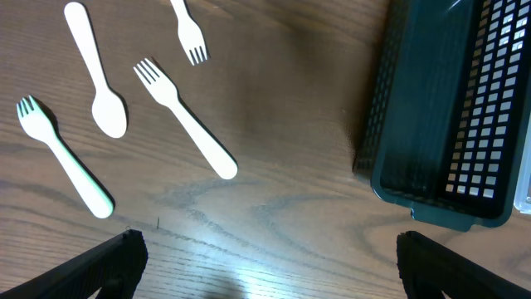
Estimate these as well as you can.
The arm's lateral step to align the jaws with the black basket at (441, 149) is twenty-one centimetres to the right.
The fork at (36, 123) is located thirty-two centimetres from the end effector's fingertips.
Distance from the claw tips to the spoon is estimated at twenty-eight centimetres.
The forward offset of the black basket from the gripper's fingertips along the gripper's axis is twenty-one centimetres.
